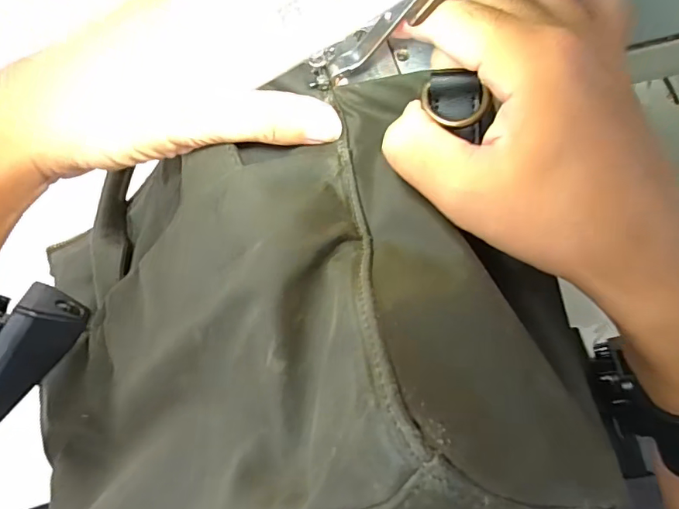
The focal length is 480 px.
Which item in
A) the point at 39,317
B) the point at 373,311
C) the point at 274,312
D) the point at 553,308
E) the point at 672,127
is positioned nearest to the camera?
the point at 373,311

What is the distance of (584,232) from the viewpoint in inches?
6.01

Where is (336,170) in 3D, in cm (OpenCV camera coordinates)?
(-0.1, -3.7, 20.6)

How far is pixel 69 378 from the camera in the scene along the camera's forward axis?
0.890 feet

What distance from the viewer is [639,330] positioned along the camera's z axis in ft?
0.561

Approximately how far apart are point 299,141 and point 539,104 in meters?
0.105

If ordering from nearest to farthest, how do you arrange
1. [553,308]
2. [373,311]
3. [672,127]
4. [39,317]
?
1. [373,311]
2. [553,308]
3. [39,317]
4. [672,127]

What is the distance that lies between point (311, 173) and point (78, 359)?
0.564ft

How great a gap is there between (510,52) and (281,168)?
10.0 cm

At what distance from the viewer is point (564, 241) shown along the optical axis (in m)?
0.155

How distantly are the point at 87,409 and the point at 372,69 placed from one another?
0.726 feet

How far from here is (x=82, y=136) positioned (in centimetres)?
18.7

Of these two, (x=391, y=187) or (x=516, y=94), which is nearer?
(x=516, y=94)

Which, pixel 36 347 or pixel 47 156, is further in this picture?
pixel 36 347

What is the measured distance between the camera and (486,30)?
161mm

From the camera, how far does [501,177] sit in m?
0.160

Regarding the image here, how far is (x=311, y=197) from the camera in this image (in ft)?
0.638

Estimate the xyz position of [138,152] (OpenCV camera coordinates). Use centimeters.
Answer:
(-7.9, -4.1, 19.6)

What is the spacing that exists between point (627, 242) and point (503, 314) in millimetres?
48

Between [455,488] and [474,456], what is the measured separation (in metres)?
0.011

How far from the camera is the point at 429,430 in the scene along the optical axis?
0.120 metres

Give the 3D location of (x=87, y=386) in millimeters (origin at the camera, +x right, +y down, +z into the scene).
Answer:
(-131, 68, 267)

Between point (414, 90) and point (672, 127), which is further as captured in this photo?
point (672, 127)
